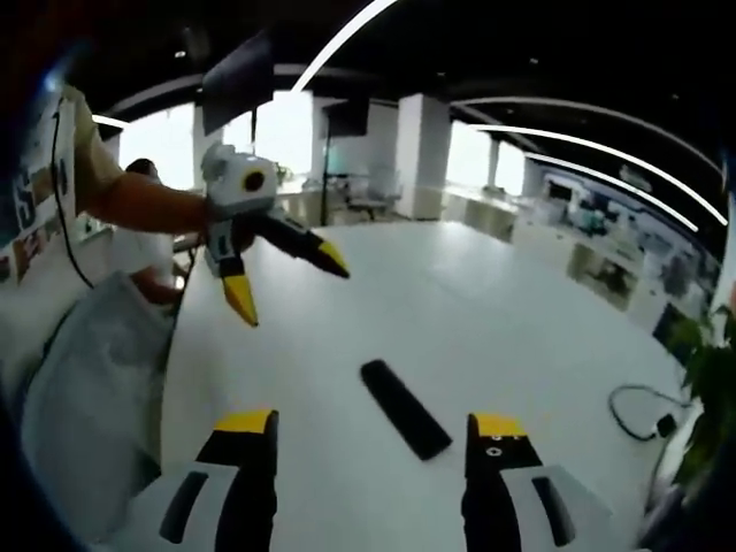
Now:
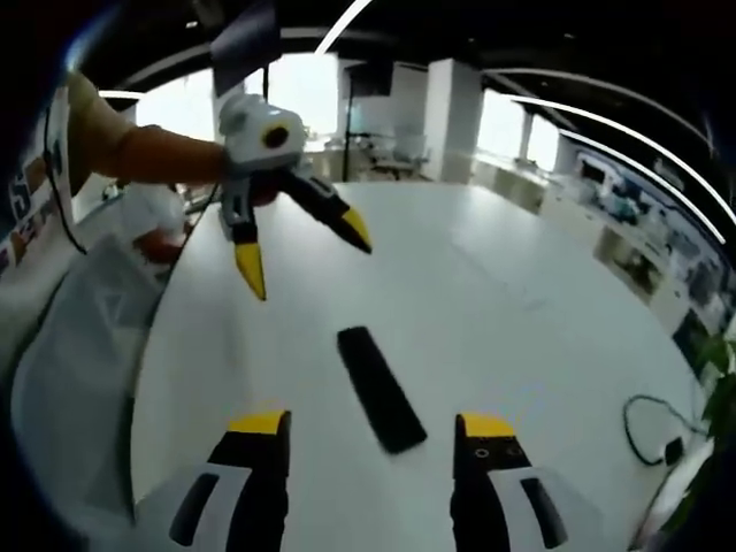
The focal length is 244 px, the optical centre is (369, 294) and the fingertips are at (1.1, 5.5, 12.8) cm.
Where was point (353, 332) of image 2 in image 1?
[373, 366]
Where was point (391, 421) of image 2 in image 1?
[420, 433]
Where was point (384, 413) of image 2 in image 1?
[413, 428]
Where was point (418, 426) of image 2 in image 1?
[443, 434]
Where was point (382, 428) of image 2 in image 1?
[414, 441]
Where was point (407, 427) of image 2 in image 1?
[434, 436]
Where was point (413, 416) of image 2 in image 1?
[437, 427]
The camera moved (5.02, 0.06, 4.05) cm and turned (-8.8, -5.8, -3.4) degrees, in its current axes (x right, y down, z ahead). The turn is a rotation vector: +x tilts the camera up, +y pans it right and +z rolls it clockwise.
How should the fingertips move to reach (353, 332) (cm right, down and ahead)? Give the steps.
Match in image 1: (373, 366)
Lens distortion: small
Without the rotation = (373, 366) rotated by (8.8, 5.8, 3.4) degrees = (394, 328)
Parallax in x = 394 − 353 = 41 px
Pixels from centre = 394 − 369 = 25 px
Depth = (focal length × move right − pixels from centre × move ahead) ÷ parallax = (244 × 5.02 − 25 × 4.05) ÷ 41 = (1224.88 − 101.25) ÷ 41 = 1123.63 ÷ 41 = 27.4 cm
Right of the camera = (x − centre x) × depth ÷ focal length = (353 − 369) × 27.4 ÷ 244 = -1.8 cm
Down from the camera = (y − centre y) × depth ÷ focal length = (332 − 294) × 27.4 ÷ 244 = 4.3 cm
Offset = (right, down, depth) − fingertips = (-1.8, 4.3, 27.4) − (1.1, 5.5, 12.8) = (-2.9, -1.2, 14.6) cm
Between the fingers? no
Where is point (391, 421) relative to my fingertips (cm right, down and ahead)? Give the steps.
Match in image 1: (420, 433)
Lens distortion: too large to triangulate
Depth ≈ 20.0 cm
Right of the camera ≈ 2.0 cm
Down from the camera ≈ 11.6 cm
Offset = (right, down, depth) − fingertips = (2.0, 11.6, 20.0) − (1.1, 5.5, 12.8) = (0.9, 6.1, 7.2) cm
Between the fingers? no
